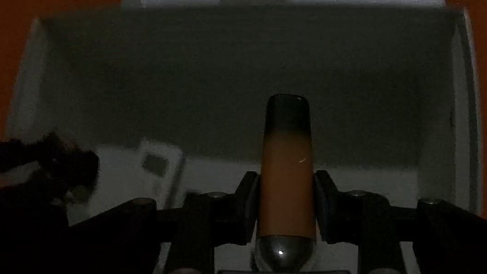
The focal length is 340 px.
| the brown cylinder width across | 2 centimeters |
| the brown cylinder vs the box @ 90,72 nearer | the brown cylinder |
